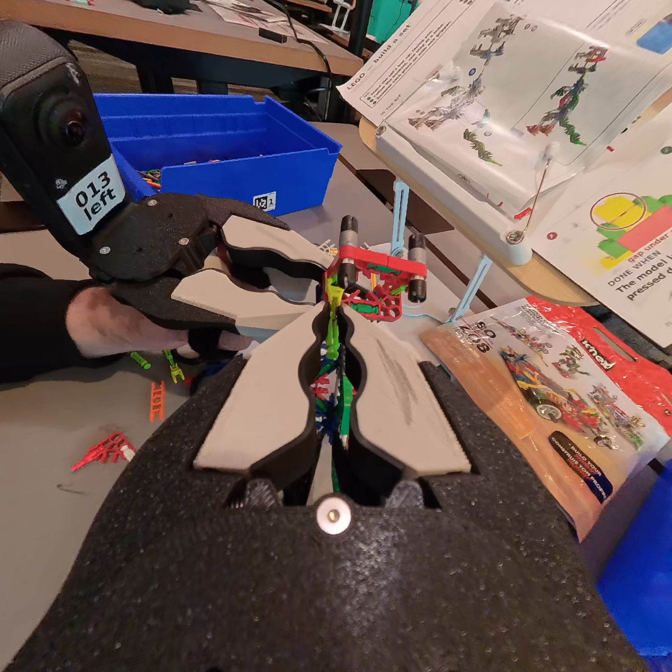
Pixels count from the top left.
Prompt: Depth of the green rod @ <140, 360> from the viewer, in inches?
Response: Roughly 10.8 inches.

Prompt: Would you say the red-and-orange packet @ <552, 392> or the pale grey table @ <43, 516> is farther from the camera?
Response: The red-and-orange packet.

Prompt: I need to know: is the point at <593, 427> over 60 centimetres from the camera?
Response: Nope.

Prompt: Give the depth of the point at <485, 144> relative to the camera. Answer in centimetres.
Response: Roughly 25.5 centimetres.

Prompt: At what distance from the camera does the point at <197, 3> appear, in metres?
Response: Roughly 0.747 metres.

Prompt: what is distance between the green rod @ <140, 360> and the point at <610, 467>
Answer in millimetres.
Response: Roughly 499 millimetres.

